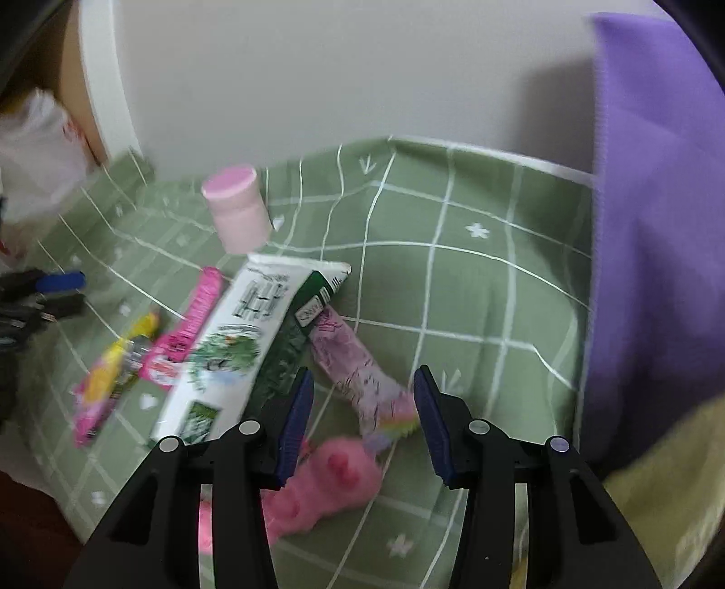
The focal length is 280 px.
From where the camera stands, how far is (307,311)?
0.154 m

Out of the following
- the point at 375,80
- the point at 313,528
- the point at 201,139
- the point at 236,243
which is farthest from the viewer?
the point at 201,139

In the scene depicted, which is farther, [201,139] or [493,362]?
[201,139]

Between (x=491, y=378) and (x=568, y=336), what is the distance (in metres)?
0.050

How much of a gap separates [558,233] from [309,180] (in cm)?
19.7

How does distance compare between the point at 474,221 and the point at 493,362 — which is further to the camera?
the point at 474,221

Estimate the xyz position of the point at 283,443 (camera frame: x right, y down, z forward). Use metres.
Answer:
(-0.024, 0.040, 0.070)

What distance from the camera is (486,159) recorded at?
14.4 centimetres

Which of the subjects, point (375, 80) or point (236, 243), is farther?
point (236, 243)

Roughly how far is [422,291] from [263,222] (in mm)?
148

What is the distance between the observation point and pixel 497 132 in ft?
0.493

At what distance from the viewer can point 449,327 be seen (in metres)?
0.130

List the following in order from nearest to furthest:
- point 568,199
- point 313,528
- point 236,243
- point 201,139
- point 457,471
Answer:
point 457,471, point 313,528, point 568,199, point 236,243, point 201,139

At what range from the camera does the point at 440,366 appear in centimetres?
12.4

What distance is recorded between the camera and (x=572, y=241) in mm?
138

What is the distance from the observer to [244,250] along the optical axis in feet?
0.709

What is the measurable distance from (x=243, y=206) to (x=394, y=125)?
0.129m

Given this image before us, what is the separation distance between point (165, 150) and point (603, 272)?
47.6cm

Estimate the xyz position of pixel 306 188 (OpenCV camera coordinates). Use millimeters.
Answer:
(-53, -98, 224)

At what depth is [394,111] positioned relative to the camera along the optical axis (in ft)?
0.551

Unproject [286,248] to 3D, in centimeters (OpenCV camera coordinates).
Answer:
(-6.6, -4.3, 21.7)

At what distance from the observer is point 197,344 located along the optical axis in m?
0.137

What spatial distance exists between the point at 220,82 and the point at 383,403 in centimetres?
31.0
